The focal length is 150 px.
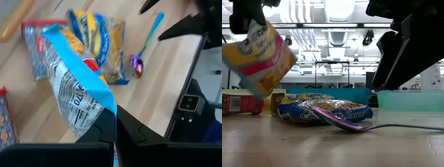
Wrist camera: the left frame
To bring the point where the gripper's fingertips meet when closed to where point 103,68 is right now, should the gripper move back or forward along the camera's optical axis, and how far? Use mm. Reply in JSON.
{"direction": "forward", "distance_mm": 164}

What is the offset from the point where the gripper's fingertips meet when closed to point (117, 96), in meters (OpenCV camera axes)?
(0.012, 0.007, 0.207)

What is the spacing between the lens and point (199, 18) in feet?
0.91

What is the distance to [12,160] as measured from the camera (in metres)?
0.03

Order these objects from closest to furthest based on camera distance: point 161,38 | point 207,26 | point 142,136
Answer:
point 142,136 → point 207,26 → point 161,38

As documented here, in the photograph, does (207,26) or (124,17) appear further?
(124,17)

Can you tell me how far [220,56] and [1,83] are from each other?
2.16 m

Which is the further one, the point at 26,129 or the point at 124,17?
the point at 124,17

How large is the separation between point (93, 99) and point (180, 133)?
38.0 centimetres

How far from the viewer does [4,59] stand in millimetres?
214

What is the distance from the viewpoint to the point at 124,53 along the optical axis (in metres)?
0.33

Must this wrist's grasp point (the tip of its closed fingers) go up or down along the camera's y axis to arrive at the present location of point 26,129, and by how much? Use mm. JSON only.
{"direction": "down", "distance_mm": 53}

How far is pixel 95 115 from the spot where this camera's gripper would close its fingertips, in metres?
0.02

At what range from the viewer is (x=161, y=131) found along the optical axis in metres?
0.38

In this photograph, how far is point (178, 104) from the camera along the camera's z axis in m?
0.41

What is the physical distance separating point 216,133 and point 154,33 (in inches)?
24.51

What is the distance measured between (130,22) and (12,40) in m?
0.24

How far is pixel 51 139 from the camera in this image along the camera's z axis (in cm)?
24.5

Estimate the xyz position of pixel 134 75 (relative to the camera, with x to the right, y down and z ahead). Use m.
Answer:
(0.047, -0.015, 0.307)

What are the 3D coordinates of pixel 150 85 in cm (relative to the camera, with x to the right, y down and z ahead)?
(9.2, 0.4, 36.6)

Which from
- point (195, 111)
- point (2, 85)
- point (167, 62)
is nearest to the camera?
point (2, 85)

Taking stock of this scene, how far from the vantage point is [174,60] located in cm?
41.4

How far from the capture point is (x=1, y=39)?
210mm

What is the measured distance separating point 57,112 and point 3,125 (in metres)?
0.09

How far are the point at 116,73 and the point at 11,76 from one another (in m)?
0.18

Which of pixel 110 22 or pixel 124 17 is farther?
pixel 124 17

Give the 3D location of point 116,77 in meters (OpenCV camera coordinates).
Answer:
(0.009, -0.012, 0.288)
